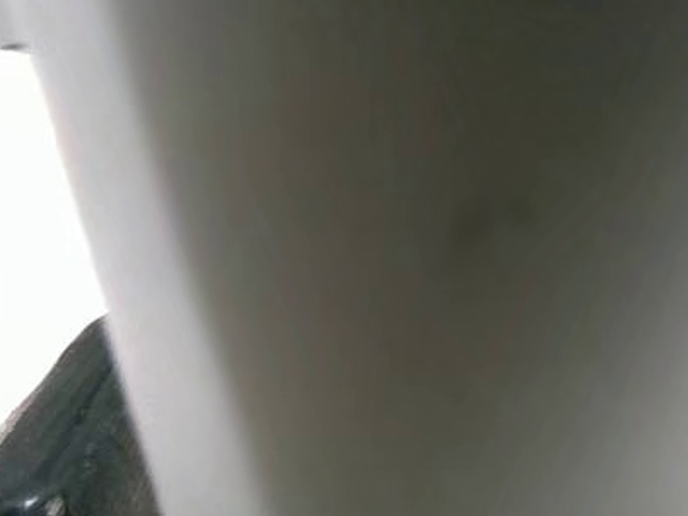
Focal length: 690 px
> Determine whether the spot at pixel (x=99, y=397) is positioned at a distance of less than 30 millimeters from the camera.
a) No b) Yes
a
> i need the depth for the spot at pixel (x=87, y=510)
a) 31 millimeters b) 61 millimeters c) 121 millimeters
b
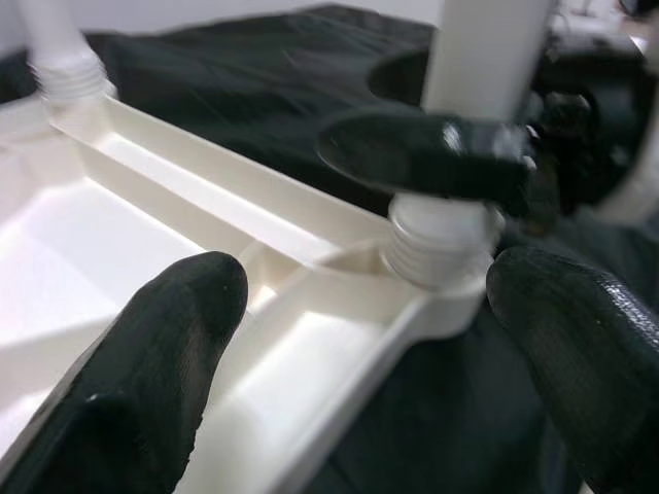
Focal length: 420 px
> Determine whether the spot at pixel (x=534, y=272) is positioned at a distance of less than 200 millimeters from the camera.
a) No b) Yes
b
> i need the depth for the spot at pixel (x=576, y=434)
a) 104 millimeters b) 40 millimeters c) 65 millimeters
c
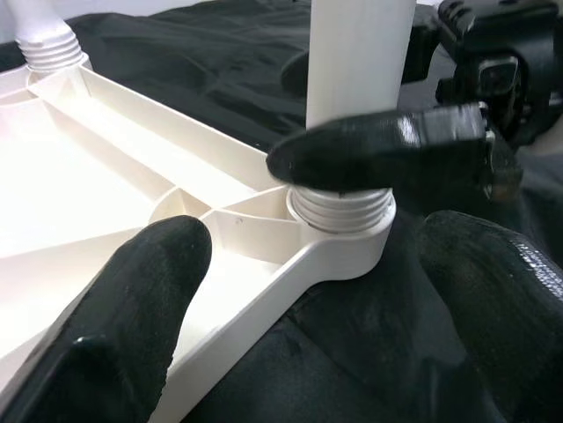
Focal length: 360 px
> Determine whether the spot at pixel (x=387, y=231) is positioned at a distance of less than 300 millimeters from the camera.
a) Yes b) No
a
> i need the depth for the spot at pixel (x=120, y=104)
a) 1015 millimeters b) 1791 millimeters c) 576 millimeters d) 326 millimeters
d
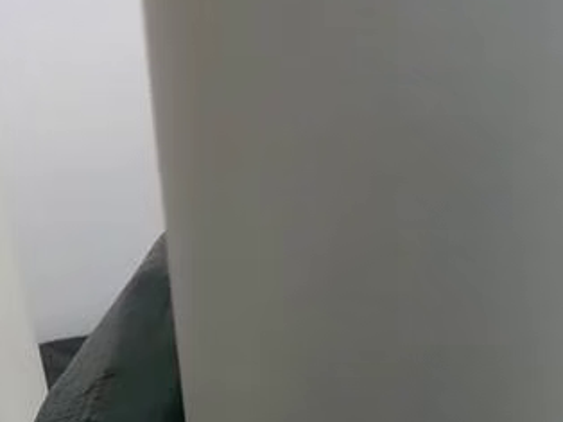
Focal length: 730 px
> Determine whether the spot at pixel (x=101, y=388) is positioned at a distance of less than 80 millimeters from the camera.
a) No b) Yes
b
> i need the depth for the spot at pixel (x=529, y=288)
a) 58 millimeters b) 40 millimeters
a
